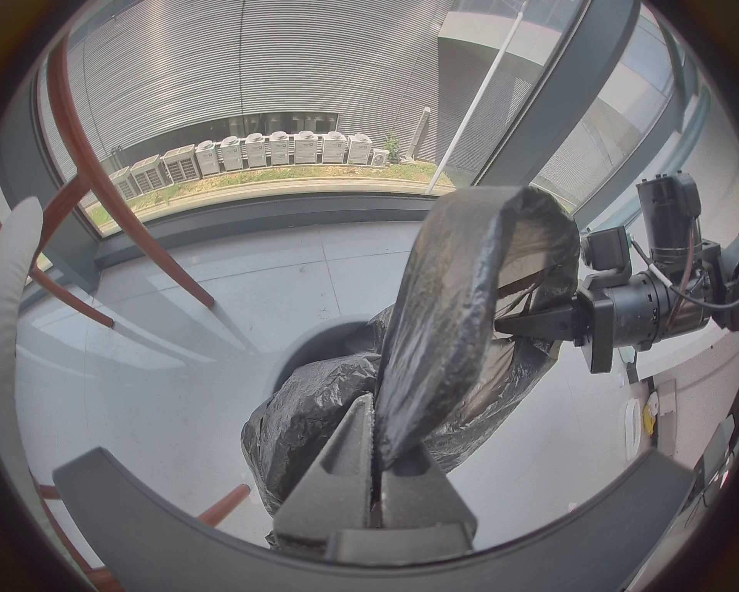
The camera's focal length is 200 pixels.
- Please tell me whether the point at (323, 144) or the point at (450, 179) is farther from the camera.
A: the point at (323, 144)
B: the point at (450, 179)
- B: the point at (450, 179)
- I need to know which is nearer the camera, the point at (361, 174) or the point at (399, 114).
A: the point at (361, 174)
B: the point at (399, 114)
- B: the point at (399, 114)
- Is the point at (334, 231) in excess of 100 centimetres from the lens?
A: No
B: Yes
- A: No
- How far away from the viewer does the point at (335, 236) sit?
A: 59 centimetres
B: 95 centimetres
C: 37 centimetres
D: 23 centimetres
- A: 59 centimetres
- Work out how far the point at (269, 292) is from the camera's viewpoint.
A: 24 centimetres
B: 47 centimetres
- B: 47 centimetres
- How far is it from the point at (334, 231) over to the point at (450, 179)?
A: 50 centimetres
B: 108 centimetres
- A: 50 centimetres
